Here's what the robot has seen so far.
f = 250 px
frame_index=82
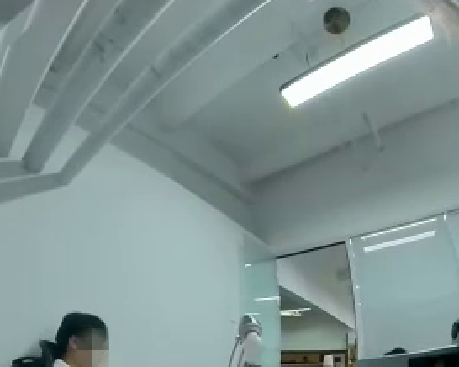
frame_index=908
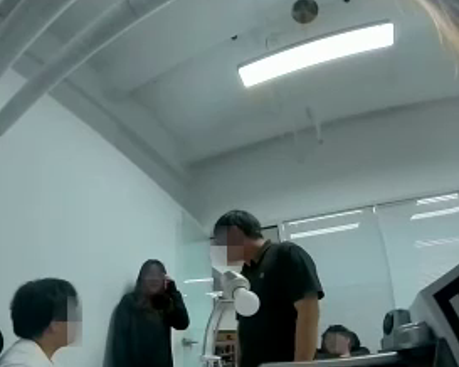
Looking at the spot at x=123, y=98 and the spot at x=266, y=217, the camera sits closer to the spot at x=123, y=98.
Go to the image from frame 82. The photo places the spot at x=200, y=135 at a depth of 10.9 ft.
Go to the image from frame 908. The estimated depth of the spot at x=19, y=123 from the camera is 3.8 ft.
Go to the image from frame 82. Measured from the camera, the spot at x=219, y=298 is 7.2 ft away.
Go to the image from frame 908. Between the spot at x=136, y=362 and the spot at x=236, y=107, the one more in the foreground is the spot at x=136, y=362.
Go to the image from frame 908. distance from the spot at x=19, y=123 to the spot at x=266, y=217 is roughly 9.5 ft
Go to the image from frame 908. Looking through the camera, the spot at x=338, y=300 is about 9.3 ft away.
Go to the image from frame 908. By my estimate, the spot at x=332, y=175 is 11.3 ft from the camera.
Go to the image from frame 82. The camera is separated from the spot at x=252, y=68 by 8.0 ft.
